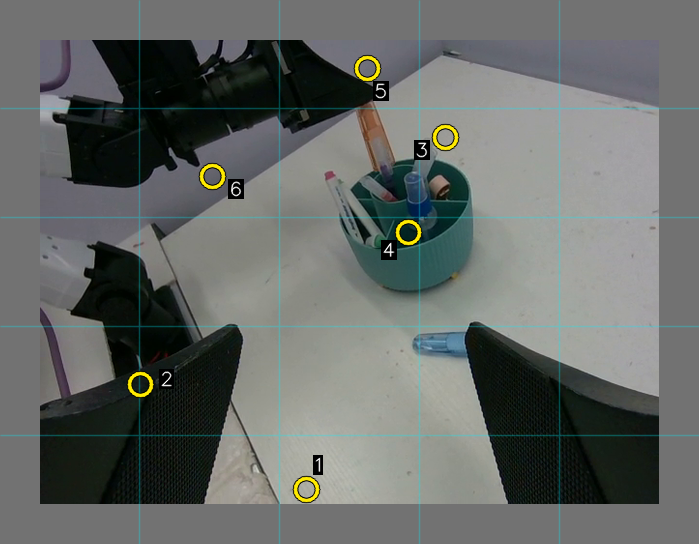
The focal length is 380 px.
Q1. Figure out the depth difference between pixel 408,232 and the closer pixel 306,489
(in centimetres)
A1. 5.9

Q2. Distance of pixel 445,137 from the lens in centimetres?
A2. 63.4

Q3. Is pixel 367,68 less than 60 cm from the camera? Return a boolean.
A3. False

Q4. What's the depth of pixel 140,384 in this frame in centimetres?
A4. 8.5

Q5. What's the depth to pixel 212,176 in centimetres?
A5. 73.2

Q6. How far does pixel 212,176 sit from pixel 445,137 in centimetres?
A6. 44.0

